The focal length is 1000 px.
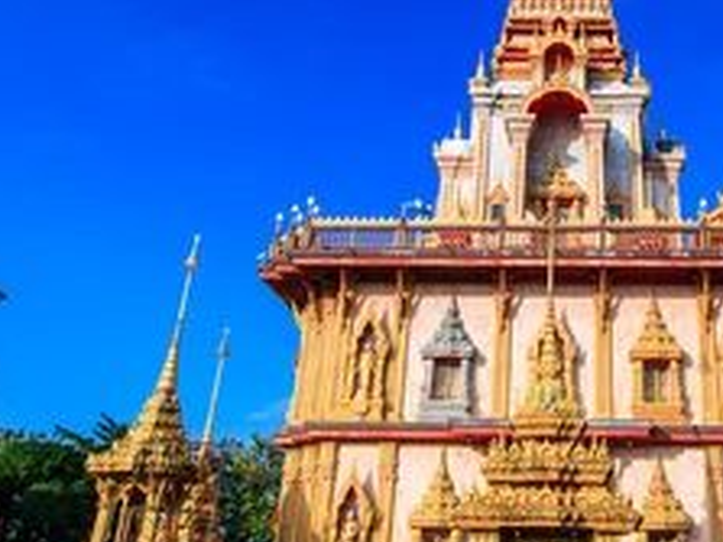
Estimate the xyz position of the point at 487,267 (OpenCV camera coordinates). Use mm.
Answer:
(3164, -77, 24321)

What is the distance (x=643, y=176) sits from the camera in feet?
94.8

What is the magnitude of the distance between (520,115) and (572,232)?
552 centimetres

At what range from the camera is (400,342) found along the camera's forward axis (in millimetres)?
24487

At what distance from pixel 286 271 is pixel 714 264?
1056 cm

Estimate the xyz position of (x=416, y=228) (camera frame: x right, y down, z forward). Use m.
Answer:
(1.48, -1.06, 25.06)

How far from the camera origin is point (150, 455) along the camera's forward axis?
24.1 meters

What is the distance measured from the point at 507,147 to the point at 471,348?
7.66m

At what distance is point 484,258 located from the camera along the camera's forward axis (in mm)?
24112

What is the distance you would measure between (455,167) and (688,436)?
40.3 ft

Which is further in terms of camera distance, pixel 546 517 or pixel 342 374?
pixel 342 374

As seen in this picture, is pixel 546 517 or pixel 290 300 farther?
pixel 290 300

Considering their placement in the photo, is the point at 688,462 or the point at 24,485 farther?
the point at 24,485

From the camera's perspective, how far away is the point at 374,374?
956 inches

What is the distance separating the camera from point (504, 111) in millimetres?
29717

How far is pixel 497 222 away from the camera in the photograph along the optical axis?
80.3ft

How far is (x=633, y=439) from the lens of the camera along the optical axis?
871 inches

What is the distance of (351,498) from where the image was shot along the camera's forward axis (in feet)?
76.4

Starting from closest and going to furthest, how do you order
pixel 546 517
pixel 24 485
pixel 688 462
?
pixel 546 517 → pixel 688 462 → pixel 24 485

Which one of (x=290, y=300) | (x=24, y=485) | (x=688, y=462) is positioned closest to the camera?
(x=688, y=462)

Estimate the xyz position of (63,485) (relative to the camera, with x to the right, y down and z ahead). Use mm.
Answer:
(-11012, 8088, 42463)

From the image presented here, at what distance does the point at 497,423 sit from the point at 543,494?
4904 mm

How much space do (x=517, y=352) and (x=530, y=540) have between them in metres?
6.47
